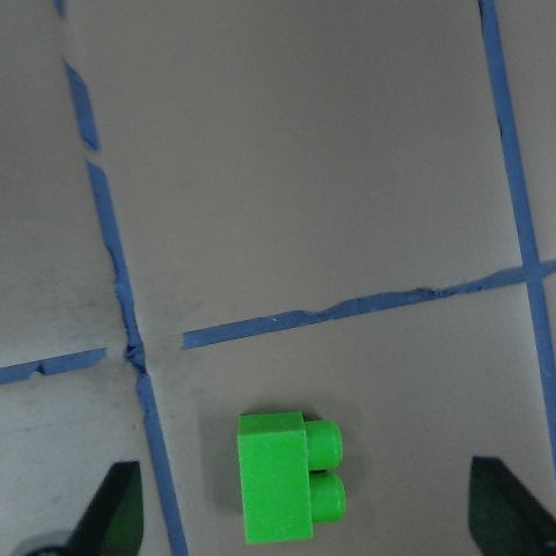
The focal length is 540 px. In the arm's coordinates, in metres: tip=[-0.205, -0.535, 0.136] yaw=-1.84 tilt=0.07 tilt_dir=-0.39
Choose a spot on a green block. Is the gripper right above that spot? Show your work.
Green block: at (287, 452)
Spot straight below the gripper: (282, 371)
Error right in the picture ≈ 0.001 m
Error up in the picture ≈ -0.038 m
Picture right, in the arm's axes = (cos(yaw), sin(yaw)) = (cos(-1.84), sin(-1.84)) = (-0.266, -0.964)
Picture up, in the arm's axes = (-sin(yaw), cos(yaw)) = (0.964, -0.266)
Move = error right × picture right + error up × picture up = 0.001 × (-0.266, -0.964) + (-0.038) × (0.964, -0.266) = (-0.037, 0.009) m
Goal = tip + move = (-0.205, -0.535) + (-0.037, 0.009) = (-0.242, -0.526) m
Length of the move = √((-0.037)² + 0.009²) = 0.038 m
Lined up (within 0.02 m)? 0.038 ≥ 0.02, so no
